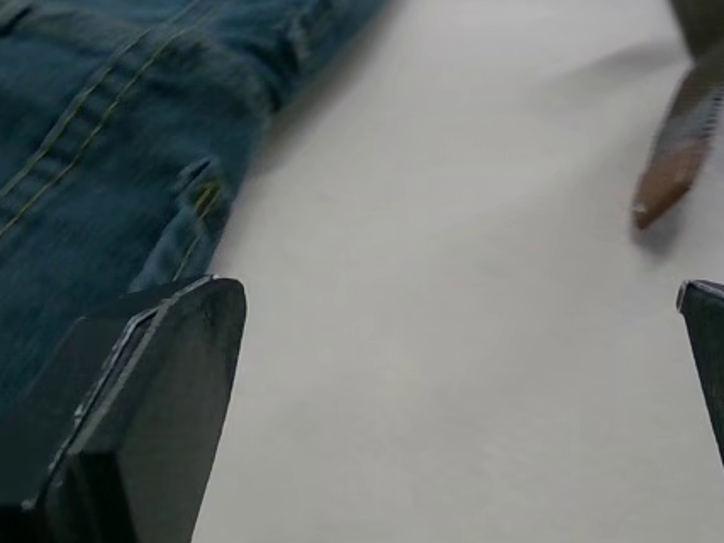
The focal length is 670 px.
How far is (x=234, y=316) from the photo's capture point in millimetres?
103

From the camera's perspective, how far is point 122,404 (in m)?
0.07

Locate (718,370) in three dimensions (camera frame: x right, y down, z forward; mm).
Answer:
(49, 14, 89)

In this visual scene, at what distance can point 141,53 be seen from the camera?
20.5 centimetres

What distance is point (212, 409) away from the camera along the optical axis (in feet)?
0.30

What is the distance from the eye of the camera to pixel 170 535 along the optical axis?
7.3 centimetres

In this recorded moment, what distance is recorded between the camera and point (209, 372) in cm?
8.9

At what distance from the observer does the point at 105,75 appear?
0.20 m

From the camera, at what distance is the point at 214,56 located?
209 millimetres

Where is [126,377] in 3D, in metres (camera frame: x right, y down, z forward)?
(-0.023, 0.010, 0.068)

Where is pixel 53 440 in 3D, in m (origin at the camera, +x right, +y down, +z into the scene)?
(-0.027, 0.015, 0.061)

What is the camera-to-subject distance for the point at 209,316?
0.09 meters
